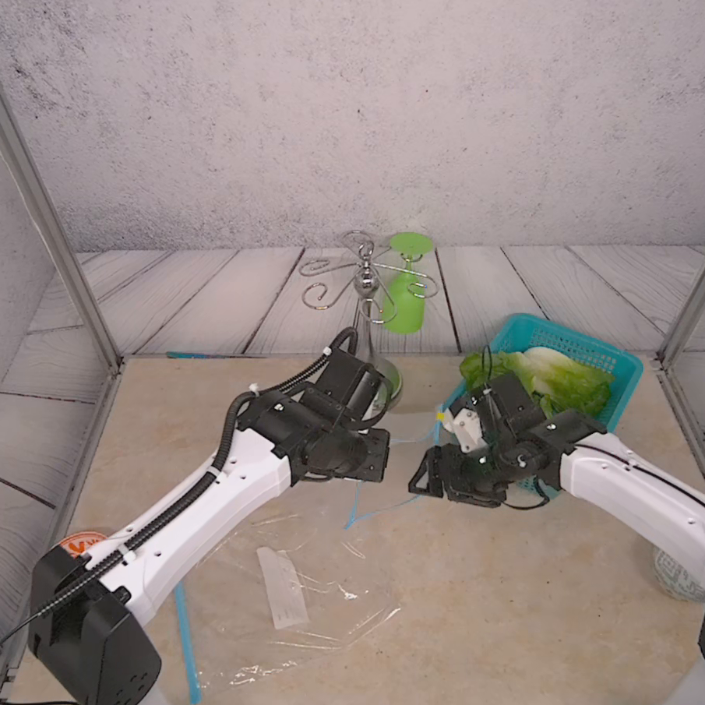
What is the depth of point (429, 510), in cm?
100.5
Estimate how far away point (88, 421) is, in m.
1.194
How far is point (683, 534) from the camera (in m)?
0.501
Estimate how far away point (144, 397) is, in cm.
118.7
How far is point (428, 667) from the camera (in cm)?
83.7
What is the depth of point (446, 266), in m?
1.115
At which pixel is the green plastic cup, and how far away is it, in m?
(403, 301), 1.083 m
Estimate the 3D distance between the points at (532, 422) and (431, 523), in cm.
35.4
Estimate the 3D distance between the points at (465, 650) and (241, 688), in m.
0.323
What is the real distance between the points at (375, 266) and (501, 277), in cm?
30.6
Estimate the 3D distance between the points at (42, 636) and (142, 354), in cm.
88.7
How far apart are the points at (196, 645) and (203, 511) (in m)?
0.470
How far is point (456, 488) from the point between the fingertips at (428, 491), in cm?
11.0
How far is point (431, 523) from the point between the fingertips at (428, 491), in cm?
14.9
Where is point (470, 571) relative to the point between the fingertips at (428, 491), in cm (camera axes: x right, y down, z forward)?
7.5, 13.8, 7.7
